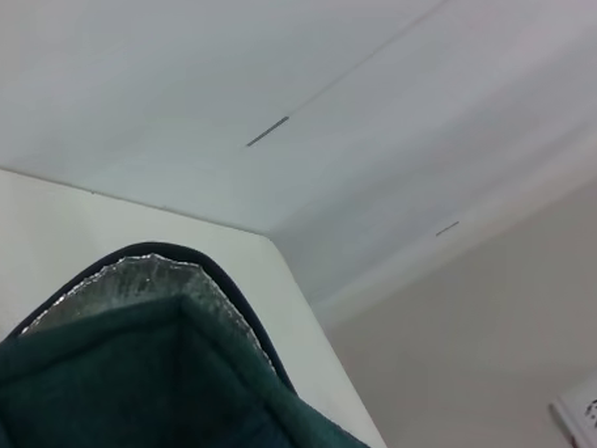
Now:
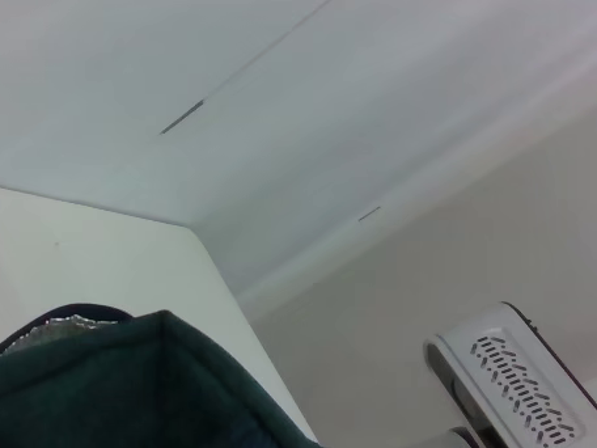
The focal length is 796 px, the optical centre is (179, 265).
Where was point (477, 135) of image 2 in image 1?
[564, 152]
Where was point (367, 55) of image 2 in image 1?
[452, 73]
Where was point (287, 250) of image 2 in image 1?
[363, 262]
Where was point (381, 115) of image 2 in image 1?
[465, 131]
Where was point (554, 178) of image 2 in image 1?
out of view
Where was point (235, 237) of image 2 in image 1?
[312, 247]
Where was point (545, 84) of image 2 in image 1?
out of view
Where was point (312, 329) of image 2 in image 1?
[385, 342]
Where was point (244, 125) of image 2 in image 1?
[327, 138]
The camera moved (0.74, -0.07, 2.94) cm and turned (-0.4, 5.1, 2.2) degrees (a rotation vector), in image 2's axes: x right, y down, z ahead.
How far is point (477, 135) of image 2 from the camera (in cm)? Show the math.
Same point in image 1: (564, 152)
Lens distortion: small
Corrected for the turn = (564, 152) rotated by (0.4, -5.1, -2.2) degrees = (476, 138)
Parallax in y = 138 − 135 = 3 px, too small to triangulate
Depth ≈ 112.5 cm
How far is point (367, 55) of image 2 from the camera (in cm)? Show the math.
Same point in image 1: (452, 73)
Lens distortion: small
Corrected for the turn = (452, 73) rotated by (0.4, -5.1, -2.2) degrees = (368, 63)
Parallax in y = 63 − 55 = 8 px, too small to triangulate
Depth ≈ 69.3 cm
